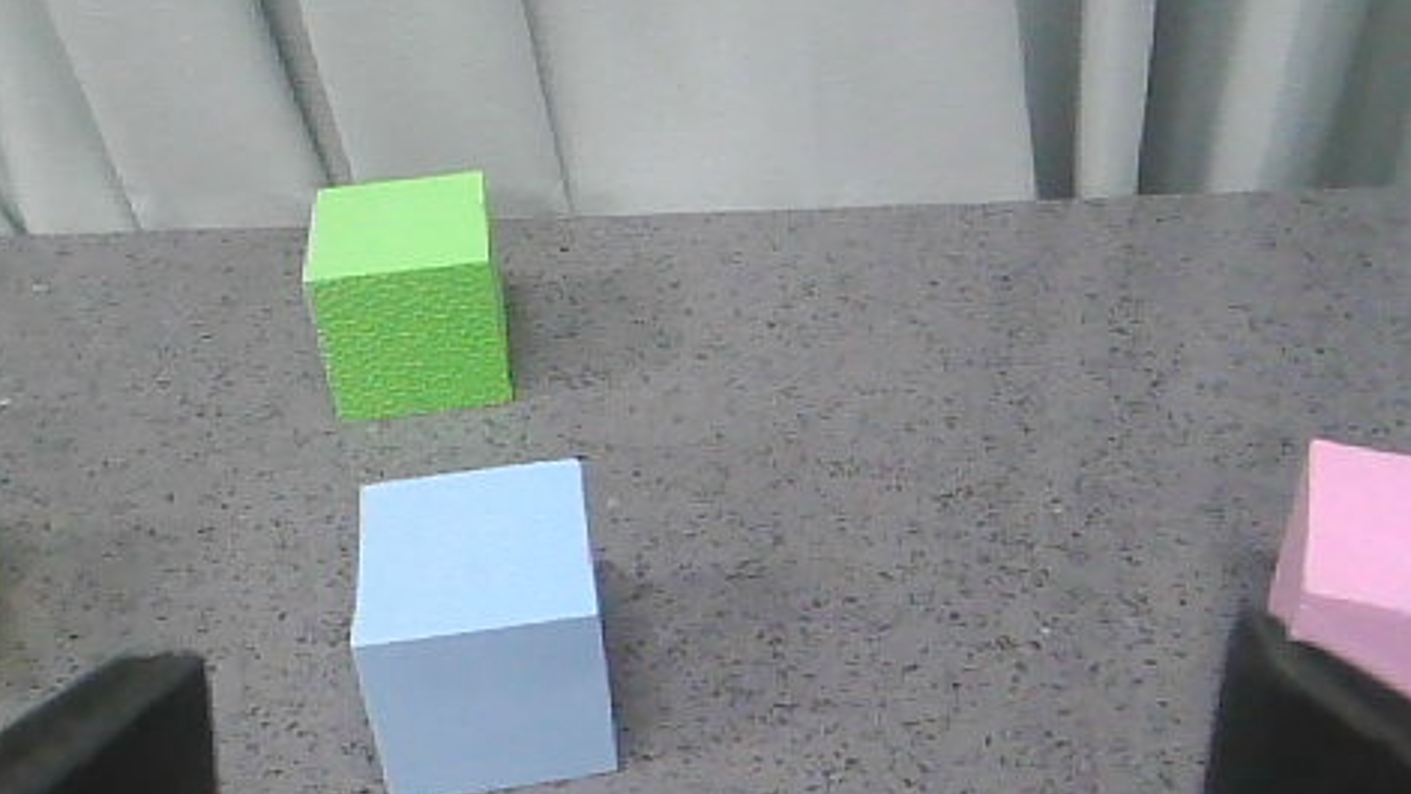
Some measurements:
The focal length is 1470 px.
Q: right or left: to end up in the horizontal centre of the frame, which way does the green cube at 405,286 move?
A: right
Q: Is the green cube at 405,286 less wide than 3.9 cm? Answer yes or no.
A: no
